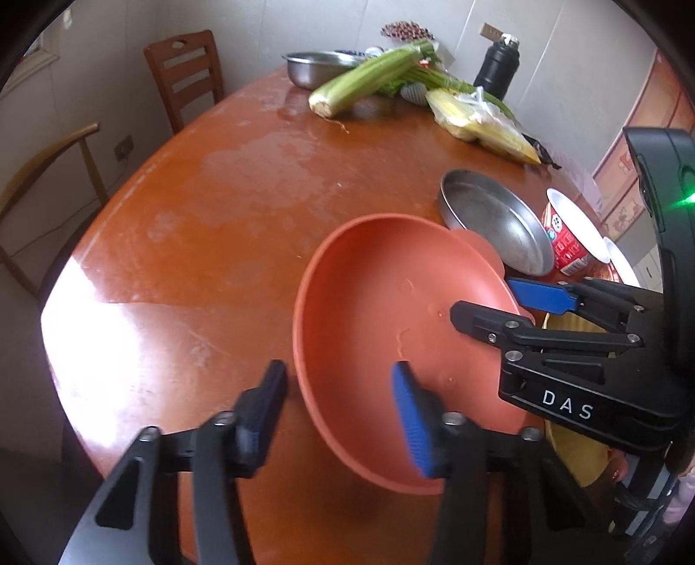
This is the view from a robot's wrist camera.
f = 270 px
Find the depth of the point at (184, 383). Approximately 11.5 cm.
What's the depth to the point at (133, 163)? About 76.4 cm.
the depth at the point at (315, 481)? 10.4 cm, roughly.
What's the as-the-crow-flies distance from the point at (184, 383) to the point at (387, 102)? Looks like 52.1 cm.
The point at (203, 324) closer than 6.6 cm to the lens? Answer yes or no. no
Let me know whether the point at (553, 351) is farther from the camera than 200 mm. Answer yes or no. no
